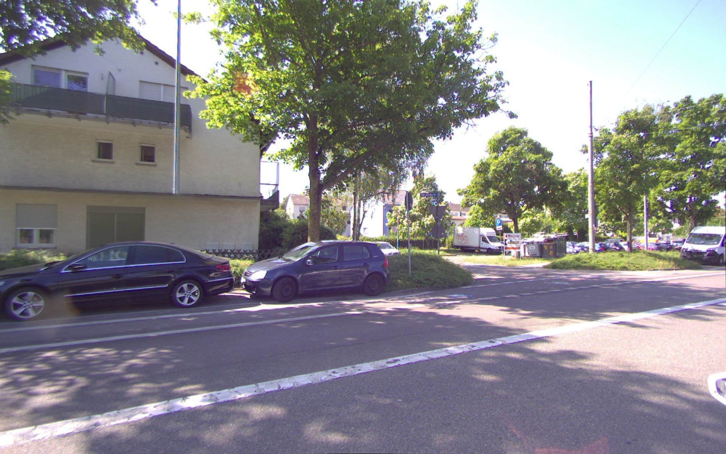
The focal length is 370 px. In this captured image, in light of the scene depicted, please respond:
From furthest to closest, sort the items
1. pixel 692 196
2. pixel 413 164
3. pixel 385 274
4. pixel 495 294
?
1. pixel 692 196
2. pixel 413 164
3. pixel 385 274
4. pixel 495 294

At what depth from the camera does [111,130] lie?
16091mm

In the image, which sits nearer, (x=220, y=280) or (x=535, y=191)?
(x=220, y=280)

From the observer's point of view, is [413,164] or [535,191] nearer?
[413,164]

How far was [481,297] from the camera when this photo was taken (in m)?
9.13

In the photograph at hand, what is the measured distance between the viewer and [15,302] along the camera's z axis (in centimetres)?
693

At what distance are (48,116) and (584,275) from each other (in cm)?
2172

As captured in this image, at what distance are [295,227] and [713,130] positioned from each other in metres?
32.0

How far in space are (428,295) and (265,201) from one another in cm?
1240

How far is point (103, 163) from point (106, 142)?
122 inches

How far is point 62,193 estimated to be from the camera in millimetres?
15446

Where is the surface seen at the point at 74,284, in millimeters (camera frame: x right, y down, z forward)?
(-5707, 1028, 7291)

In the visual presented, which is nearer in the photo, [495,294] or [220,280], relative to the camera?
[220,280]

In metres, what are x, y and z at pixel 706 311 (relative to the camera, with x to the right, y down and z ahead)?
(6.65, 1.54, 7.27)

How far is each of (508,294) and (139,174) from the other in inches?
622

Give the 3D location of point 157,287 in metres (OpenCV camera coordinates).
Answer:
(-4.49, 1.19, 8.03)

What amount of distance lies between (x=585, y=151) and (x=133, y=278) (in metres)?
24.0

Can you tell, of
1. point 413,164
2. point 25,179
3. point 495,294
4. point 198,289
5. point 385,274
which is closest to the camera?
point 198,289

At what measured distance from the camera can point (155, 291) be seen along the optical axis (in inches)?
309

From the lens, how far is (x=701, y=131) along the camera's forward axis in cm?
2782

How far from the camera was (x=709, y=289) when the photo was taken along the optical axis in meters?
10.4

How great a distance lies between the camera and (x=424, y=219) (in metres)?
42.7

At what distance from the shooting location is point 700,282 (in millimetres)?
12097
